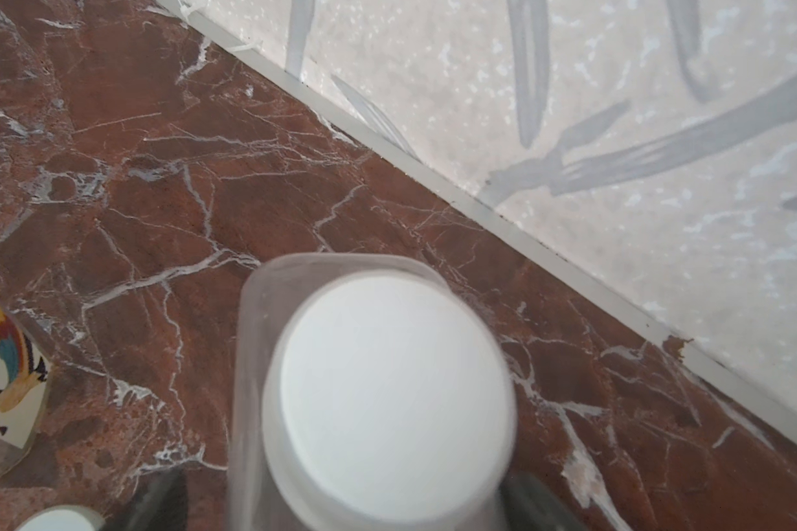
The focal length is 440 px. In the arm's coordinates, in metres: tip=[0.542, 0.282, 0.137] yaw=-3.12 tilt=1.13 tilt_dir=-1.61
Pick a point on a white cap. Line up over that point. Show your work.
White cap: at (387, 395)
Spot straight below the gripper: (342, 492)
Error right in the image ≈ 0.002 m
Error up in the image ≈ 0.006 m
Image right, in the arm's axes = (cos(yaw), sin(yaw)) = (cos(-3.12), sin(-3.12)) = (-1.000, -0.022)
Image up, in the arm's axes = (-sin(yaw), cos(yaw)) = (0.022, -1.000)
Move = error right × image right + error up × image up = 0.002 × (-1.000, -0.022) + 0.006 × (0.022, -1.000) = (-0.002, -0.006) m
Goal = tip + move = (0.542, 0.282) + (-0.002, -0.006) = (0.540, 0.276) m
Distance to move = √((-0.002)² + (-0.006)²) = 0.006 m
Lined up to begin with (within 0.02 m)? 0.006 < 0.02, so yes
